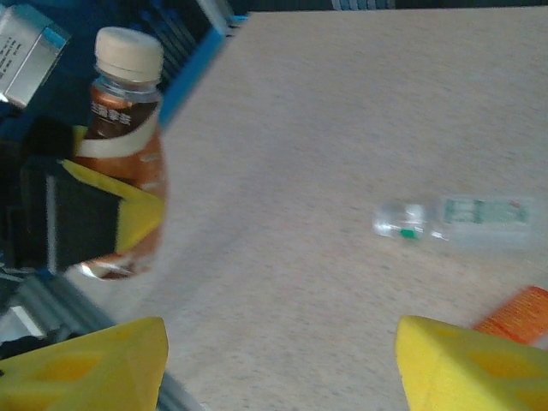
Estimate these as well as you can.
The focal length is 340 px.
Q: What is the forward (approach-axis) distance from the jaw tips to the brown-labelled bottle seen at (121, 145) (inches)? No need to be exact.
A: 5 inches
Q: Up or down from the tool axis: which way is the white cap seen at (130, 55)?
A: up
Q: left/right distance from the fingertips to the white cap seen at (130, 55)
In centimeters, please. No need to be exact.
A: left 8 centimeters
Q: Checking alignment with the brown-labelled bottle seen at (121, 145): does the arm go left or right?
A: left
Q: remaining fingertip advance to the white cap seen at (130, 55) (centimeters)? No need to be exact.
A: 13 centimeters
